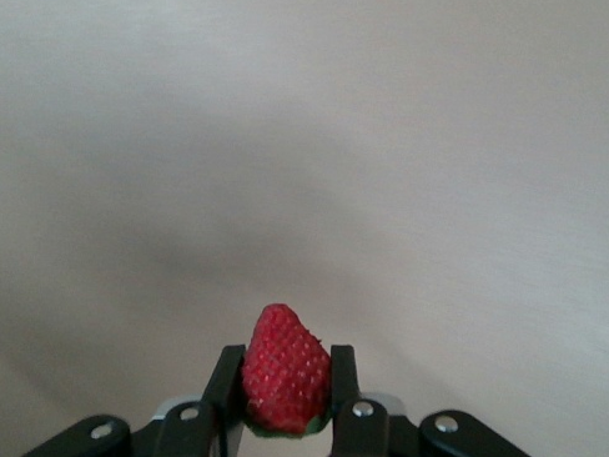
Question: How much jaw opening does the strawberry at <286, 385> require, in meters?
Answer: I'd put it at 0.026 meters.

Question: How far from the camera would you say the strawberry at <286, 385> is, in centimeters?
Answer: The strawberry at <286, 385> sits about 13.2 centimeters away.

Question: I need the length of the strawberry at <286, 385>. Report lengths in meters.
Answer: My estimate is 0.038 meters.

